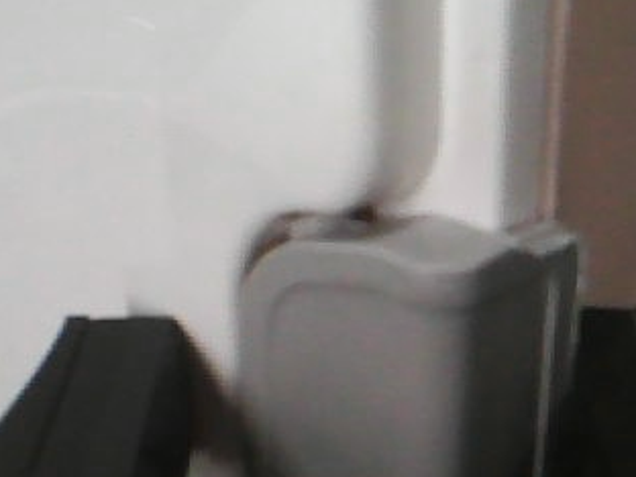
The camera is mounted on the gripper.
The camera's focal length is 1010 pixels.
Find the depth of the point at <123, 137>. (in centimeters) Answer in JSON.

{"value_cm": 11.0}

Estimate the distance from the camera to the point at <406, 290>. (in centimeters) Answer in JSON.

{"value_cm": 8.6}

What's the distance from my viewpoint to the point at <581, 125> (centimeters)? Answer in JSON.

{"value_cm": 9.9}

